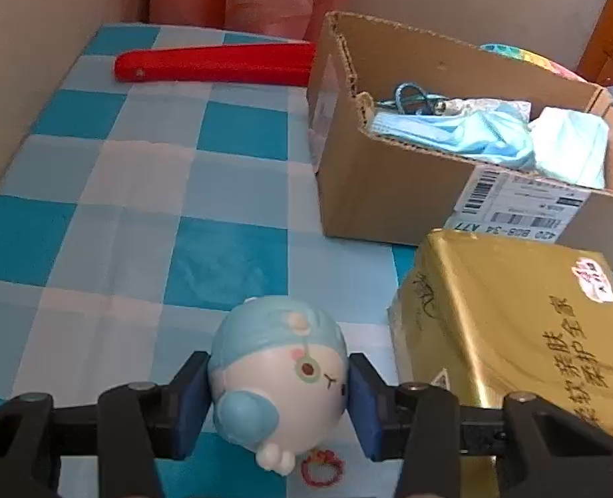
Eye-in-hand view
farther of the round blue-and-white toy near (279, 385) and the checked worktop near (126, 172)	The checked worktop.
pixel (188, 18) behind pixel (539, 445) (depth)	44.6 cm.
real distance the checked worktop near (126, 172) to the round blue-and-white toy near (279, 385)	18.7 cm.
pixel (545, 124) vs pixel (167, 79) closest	Pixel (545, 124).
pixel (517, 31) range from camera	107.1 cm.
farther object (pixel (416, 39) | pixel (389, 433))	Pixel (416, 39).
